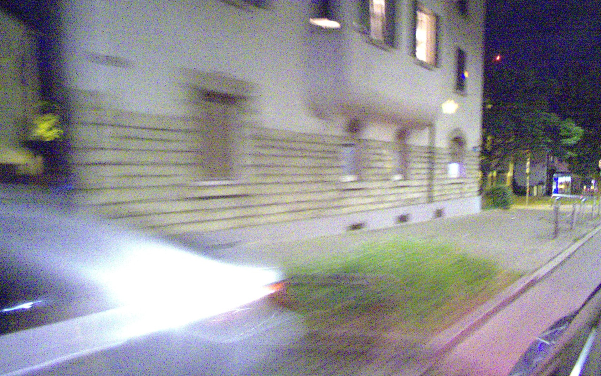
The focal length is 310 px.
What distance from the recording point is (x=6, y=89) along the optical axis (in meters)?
14.4

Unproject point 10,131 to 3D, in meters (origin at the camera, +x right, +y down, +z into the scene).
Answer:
(-13.39, -2.39, 14.53)

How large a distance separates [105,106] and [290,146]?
3.63 m

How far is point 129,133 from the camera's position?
4871mm

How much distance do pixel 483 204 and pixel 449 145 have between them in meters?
6.40

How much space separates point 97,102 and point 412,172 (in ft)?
29.6

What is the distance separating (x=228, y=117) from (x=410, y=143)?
6629 mm

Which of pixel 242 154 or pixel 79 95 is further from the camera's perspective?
pixel 242 154

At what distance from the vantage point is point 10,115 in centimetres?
1453

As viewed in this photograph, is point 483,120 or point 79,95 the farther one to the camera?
point 483,120

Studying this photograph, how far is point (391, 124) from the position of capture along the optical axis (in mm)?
9331

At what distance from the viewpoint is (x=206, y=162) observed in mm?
5970

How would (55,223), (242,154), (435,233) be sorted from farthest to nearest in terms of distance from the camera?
1. (435,233)
2. (242,154)
3. (55,223)

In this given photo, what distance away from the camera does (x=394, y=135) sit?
382 inches

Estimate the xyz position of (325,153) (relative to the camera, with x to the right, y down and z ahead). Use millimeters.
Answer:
(719, -734, 7752)

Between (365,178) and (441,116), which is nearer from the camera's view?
(365,178)

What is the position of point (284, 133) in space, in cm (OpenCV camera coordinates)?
(-26, -109, 687)

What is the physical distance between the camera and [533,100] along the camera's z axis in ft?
54.9

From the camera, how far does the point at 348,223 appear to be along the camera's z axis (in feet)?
27.2

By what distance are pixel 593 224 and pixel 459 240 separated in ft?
24.9

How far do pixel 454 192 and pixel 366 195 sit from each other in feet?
19.6

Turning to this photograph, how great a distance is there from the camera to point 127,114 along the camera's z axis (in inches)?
191

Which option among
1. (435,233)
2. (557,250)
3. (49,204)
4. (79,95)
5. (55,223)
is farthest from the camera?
(435,233)
